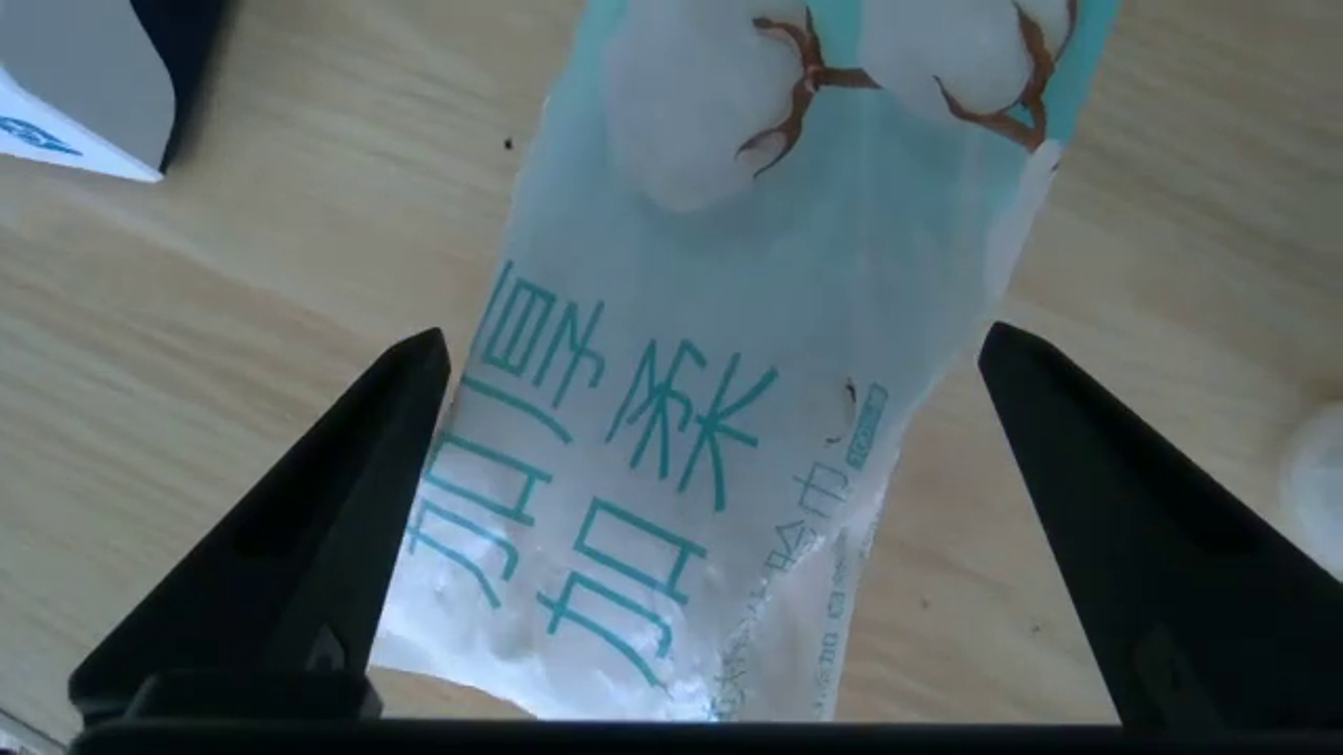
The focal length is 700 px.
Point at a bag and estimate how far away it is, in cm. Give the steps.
Location: (790, 166)
Edges: (506, 245), (924, 397)
Size in pixels = √((924 - 506)² + (397 - 245)²) = 445 px
Actual size ≈ 8.1 cm
Depth = focal length × actual size / size in pixels = 700 × 8.1 / 445 = 12.7 cm
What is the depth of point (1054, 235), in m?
0.176
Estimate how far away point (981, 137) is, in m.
0.133
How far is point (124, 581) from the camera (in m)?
0.188
